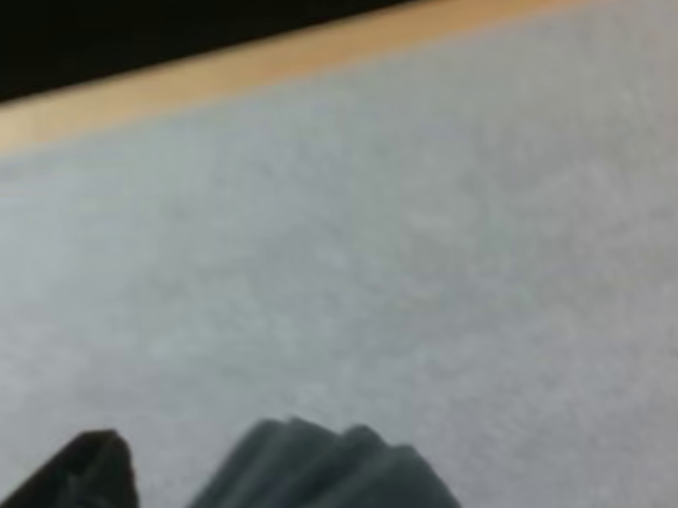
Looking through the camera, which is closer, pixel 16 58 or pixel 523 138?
pixel 523 138

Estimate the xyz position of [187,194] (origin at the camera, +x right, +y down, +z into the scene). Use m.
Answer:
(-0.097, -0.038, 0.680)

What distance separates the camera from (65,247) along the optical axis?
2.189 ft

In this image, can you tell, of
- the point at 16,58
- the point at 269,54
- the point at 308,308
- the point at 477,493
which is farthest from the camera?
the point at 16,58

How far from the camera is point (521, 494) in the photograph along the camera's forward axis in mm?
523

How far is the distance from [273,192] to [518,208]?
0.153m

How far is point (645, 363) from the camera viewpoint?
0.557 metres

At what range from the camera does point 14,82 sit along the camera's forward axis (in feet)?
3.278

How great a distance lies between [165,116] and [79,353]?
0.193 m

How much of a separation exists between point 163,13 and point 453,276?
0.528m

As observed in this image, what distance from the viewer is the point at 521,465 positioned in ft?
1.746

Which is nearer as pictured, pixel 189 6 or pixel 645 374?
pixel 645 374

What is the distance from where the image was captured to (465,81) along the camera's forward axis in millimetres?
706

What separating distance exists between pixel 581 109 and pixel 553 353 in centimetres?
18.5

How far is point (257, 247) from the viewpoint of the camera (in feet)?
2.114

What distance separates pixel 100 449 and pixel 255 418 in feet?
1.562

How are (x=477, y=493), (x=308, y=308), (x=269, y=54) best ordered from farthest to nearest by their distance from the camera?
(x=269, y=54), (x=308, y=308), (x=477, y=493)

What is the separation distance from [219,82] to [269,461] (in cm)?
32.2

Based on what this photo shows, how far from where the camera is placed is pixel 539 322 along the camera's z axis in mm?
583

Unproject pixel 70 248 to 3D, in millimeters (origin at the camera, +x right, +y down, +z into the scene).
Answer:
(-167, -3, 665)

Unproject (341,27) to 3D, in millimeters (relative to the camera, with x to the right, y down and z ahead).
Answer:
(2, -163, 760)

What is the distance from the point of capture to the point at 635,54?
0.698 meters

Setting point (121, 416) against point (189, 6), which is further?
point (189, 6)
